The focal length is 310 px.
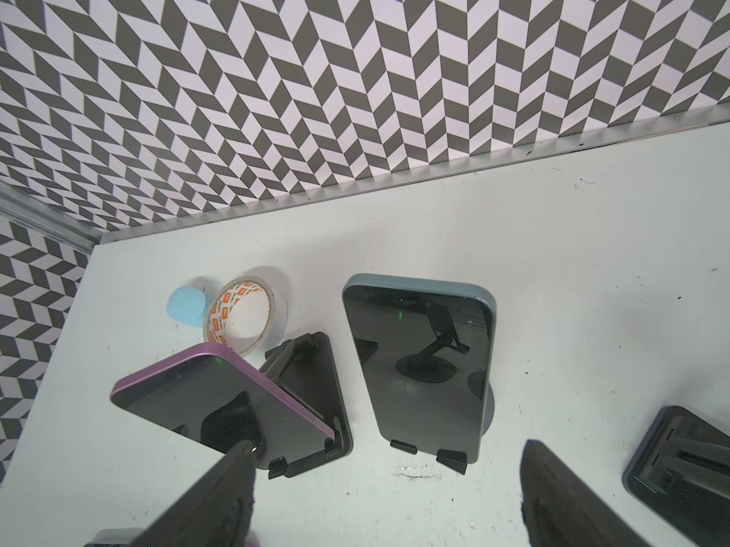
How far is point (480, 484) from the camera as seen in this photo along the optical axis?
23.0 centimetres

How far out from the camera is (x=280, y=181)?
1.357 feet

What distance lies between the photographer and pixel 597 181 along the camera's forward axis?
11.73 inches

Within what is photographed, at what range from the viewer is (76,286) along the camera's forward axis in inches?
21.05

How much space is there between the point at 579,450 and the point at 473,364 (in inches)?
6.32

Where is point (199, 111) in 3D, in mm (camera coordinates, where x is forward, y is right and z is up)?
(328, -168, 155)

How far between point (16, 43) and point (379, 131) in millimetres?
315

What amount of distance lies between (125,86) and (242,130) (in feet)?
0.34

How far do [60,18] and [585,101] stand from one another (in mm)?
466

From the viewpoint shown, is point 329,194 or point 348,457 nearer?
point 348,457

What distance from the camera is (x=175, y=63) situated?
0.29m

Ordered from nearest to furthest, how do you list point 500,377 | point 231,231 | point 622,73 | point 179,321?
point 500,377 < point 622,73 < point 179,321 < point 231,231

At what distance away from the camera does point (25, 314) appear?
47.3cm

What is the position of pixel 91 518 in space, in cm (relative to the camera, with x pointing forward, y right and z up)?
(33.0, -29.4, -24.7)

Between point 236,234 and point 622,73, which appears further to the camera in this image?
point 236,234

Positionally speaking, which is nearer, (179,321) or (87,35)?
(87,35)

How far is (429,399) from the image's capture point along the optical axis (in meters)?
0.17

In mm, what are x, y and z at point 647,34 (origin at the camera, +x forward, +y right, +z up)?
(257, 242, 193)

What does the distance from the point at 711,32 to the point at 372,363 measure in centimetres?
38.8

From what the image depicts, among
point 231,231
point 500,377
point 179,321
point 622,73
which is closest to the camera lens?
point 500,377

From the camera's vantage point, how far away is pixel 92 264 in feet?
1.71

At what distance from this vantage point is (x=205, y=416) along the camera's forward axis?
0.18m

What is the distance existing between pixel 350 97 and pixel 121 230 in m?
0.43
